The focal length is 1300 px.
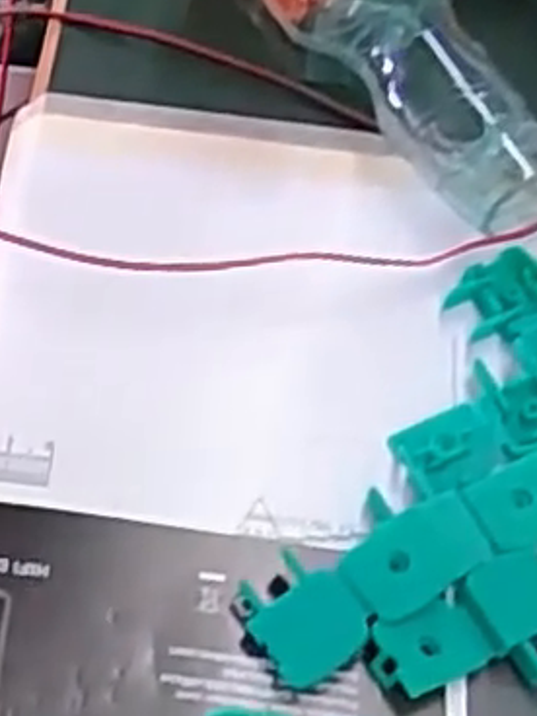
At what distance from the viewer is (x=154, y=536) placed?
281 millimetres

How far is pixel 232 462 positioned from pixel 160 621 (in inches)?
2.96

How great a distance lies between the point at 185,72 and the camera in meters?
0.353

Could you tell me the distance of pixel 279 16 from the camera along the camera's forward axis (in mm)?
354

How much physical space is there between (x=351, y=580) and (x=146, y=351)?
8.1 centimetres

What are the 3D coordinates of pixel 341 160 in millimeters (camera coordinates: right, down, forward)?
(19, -52, 344)

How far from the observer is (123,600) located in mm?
270

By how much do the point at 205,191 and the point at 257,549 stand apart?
10.3 centimetres

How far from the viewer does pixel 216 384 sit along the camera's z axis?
0.327 meters

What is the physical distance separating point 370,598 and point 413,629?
0.011 metres

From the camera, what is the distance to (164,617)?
27.1 centimetres

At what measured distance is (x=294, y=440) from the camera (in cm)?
34.2

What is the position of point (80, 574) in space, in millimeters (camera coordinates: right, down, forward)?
(-40, 46, 272)

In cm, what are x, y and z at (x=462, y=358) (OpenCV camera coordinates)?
(4.6, 0.0, 31.7)

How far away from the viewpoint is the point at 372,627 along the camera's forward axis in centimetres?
26.9

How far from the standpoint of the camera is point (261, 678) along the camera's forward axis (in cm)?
26.8

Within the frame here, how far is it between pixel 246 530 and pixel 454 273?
84 millimetres

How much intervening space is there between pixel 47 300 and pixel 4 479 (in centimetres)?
4.7
